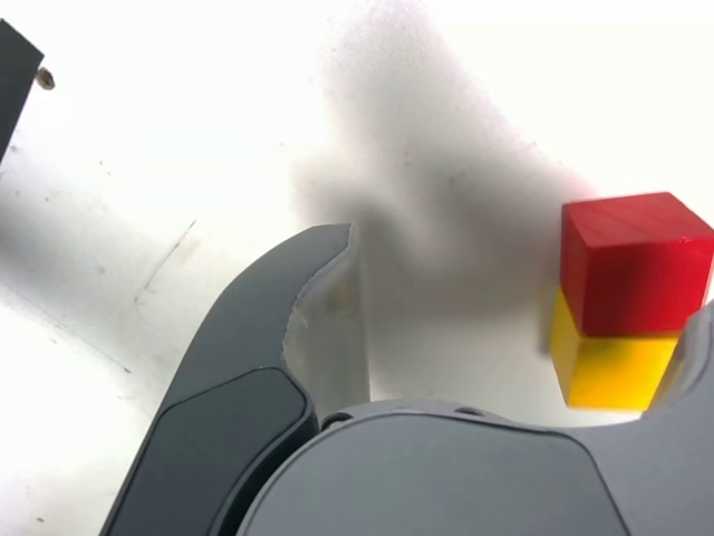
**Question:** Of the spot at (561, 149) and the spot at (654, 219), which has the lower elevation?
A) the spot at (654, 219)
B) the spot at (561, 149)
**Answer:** B

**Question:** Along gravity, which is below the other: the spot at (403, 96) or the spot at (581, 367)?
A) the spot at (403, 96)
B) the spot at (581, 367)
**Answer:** A

